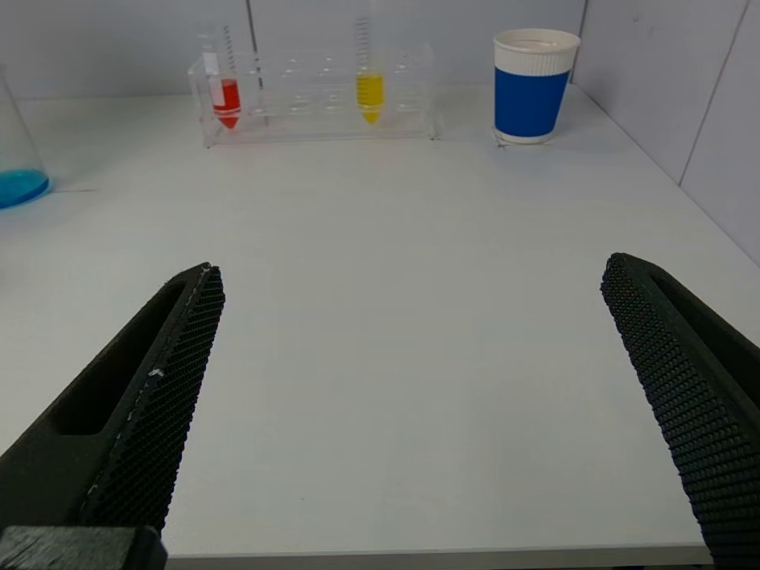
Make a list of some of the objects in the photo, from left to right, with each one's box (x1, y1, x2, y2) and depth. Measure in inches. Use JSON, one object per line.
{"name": "clear test tube rack", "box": [189, 37, 436, 147], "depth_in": 24.1}
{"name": "test tube with red liquid", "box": [203, 25, 242, 130], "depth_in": 20.1}
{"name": "test tube with yellow liquid", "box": [354, 0, 386, 126], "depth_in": 20.0}
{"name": "blue and white paper cup", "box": [494, 29, 580, 144], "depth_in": 18.2}

